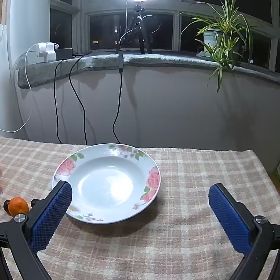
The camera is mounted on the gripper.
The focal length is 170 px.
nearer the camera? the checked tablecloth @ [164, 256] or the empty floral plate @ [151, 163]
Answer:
the checked tablecloth
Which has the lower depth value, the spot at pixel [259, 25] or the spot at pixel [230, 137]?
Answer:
the spot at pixel [230, 137]
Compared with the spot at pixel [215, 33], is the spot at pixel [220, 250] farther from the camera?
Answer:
no
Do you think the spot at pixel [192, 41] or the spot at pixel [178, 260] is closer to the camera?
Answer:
the spot at pixel [178, 260]
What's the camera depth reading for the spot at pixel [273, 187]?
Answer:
~9.8 inches
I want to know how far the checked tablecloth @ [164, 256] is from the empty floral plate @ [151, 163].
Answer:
~6.3 inches
